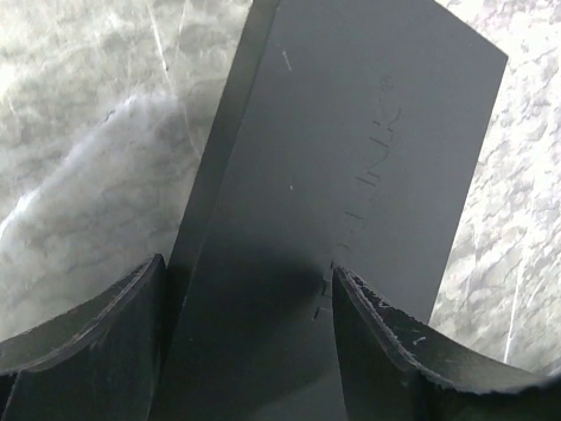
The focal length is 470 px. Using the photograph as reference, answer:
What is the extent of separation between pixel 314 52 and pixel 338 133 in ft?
0.084

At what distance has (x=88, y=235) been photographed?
0.463 ft

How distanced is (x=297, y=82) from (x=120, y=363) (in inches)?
3.61

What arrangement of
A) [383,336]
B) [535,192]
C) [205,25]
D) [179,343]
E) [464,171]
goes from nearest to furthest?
1. [383,336]
2. [179,343]
3. [205,25]
4. [464,171]
5. [535,192]

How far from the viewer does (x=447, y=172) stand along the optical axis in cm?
17.4

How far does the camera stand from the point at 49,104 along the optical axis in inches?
5.20

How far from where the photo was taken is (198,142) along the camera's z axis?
155 mm

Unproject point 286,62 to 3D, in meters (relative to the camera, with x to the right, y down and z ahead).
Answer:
(0.002, -0.044, 0.138)

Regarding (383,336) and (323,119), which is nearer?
(383,336)

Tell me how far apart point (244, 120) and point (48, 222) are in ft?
0.214

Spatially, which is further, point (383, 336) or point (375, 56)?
point (375, 56)

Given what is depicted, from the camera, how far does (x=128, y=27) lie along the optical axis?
140 millimetres

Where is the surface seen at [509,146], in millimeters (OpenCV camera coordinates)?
(115, -32, 235)

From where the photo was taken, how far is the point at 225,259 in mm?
136

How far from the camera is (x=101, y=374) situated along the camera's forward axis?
3.35 inches

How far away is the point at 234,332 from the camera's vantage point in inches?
5.48

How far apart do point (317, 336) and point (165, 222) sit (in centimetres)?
6.3

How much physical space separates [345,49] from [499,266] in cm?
15.6

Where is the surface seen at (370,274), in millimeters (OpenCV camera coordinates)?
(31, 22, 162)

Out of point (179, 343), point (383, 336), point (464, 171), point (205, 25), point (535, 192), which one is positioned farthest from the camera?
point (535, 192)

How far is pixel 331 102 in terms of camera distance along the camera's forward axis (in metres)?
0.146
